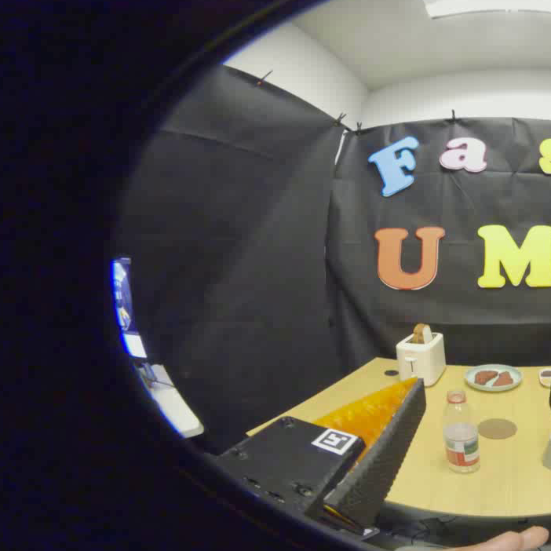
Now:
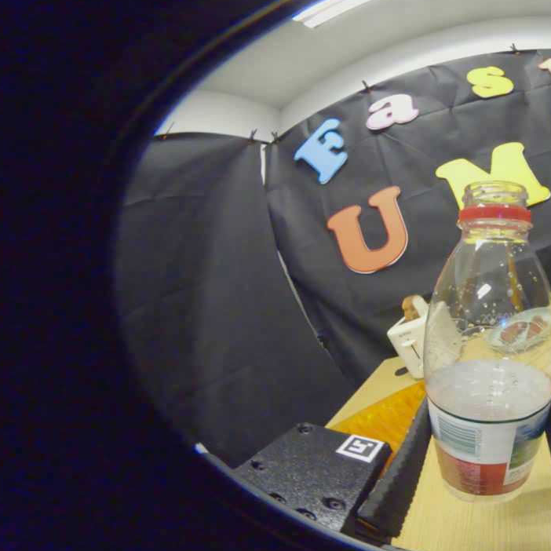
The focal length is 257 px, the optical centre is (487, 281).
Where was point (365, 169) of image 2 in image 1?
[423, 200]
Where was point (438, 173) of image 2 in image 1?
[480, 231]
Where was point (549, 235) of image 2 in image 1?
[544, 314]
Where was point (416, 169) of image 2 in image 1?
[464, 220]
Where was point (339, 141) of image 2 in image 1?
[411, 163]
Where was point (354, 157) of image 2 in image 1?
[418, 185]
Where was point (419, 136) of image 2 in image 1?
[478, 190]
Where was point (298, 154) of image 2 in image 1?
[373, 157]
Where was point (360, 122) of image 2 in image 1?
[436, 153]
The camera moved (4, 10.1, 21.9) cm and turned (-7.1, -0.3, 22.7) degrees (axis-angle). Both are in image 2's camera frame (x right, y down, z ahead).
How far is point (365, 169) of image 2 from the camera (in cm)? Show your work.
Match in image 1: (423, 200)
Lens distortion: too large to triangulate
Estimated depth ~ 85.6 cm
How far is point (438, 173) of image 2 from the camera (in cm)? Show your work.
Match in image 1: (480, 231)
Lens distortion: too large to triangulate
Estimated depth ~ 85.6 cm
